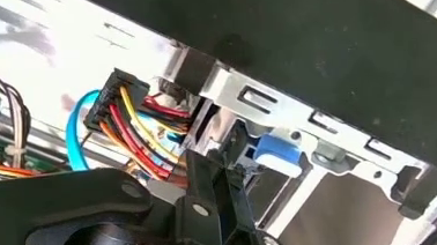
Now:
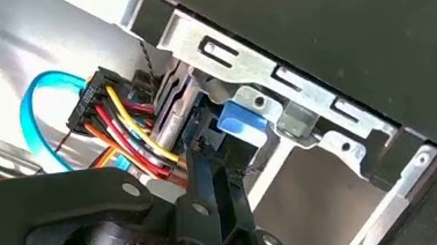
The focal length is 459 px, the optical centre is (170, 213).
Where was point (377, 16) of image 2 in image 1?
[417, 69]
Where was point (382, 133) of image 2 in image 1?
[414, 168]
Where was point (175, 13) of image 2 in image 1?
[216, 63]
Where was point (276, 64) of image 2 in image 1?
[314, 109]
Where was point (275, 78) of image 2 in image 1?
[312, 122]
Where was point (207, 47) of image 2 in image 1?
[247, 96]
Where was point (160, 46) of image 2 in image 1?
[201, 94]
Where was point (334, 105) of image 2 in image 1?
[368, 145]
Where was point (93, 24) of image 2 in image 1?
hidden
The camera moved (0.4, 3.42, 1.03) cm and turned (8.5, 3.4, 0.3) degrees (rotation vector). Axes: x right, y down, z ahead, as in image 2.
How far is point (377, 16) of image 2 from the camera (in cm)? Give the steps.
Match in image 1: (417, 69)
Lens distortion: small
Corrected for the turn = (417, 69) rotated by (-8.5, -3.4, -0.3) degrees = (375, 143)
Disparity in y = 143 - 16 = 127 px
Pixels from centre = 143 - 213 = -70 px
Depth = (focal length * move down - pixels from centre * move ahead) / disparity = (459 * 3.42 - (-70) * 1.03) / 127 = (1569.78 - (-72.1)) / 127 = 1641.88 / 127 = 12.9 cm
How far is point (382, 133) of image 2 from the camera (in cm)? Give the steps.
Match in image 1: (414, 168)
Lens distortion: small
Corrected for the turn = (414, 168) rotated by (-8.5, -3.4, -0.3) degrees = (379, 235)
Disparity in y = 235 - 133 = 102 px
Pixels from centre = 235 - 213 = 22 px
Depth = (focal length * move down - pixels from centre * move ahead) / disparity = (459 * 3.42 - 22 * 1.03) / 102 = (1569.78 - 22.66) / 102 = 1547.12 / 102 = 15.2 cm
